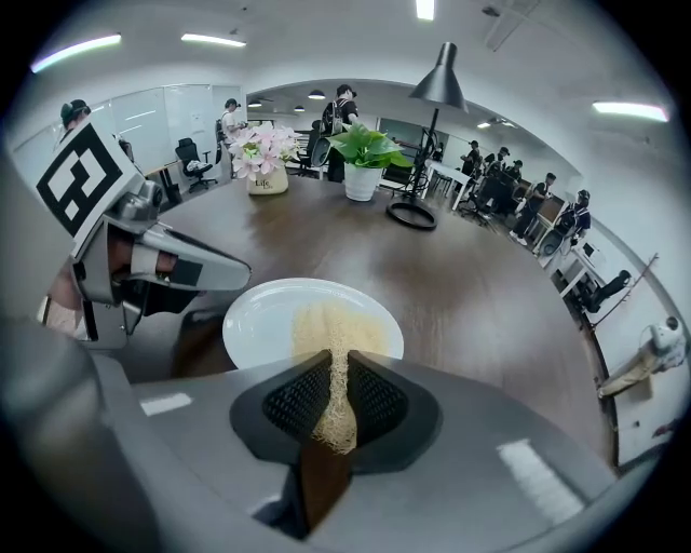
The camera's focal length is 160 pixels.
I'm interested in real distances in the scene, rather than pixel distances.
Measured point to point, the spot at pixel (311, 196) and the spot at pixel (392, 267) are 32.4 cm apart.
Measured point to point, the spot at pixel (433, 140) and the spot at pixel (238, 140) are 50.8 cm apart.
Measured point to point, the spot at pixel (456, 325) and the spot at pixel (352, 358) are 16.5 cm apart.
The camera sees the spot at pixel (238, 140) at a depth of 28.7 cm.
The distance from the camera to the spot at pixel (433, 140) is 34.6 cm.
